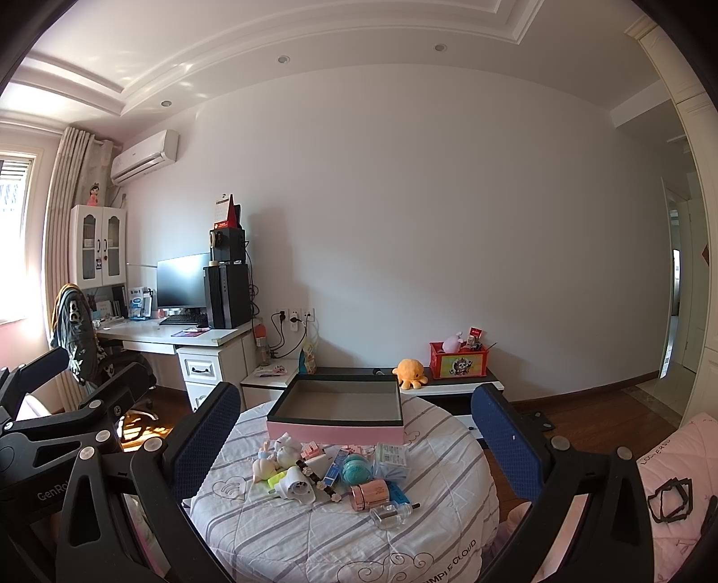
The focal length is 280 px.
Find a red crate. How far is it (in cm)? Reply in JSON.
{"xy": [458, 363], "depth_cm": 149.0}
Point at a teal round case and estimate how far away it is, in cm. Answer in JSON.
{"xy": [357, 467], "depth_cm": 37.7}
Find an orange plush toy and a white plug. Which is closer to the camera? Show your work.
Orange plush toy: at (411, 372), depth ≈ 143.4 cm
White plug: at (296, 487), depth ≈ 37.0 cm
Compare the depths: 37.0 < 143.4
Closer: white plug
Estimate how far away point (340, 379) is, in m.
0.742
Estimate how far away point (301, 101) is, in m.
1.577
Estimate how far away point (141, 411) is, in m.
1.532
